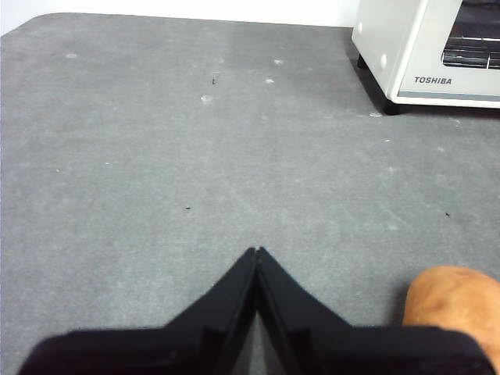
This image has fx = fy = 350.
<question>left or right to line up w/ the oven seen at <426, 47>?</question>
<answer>right</answer>
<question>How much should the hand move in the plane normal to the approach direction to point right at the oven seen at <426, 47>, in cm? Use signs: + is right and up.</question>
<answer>(17.2, 7.8)</answer>
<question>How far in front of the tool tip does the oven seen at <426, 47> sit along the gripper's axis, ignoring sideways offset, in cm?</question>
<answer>28.4</answer>
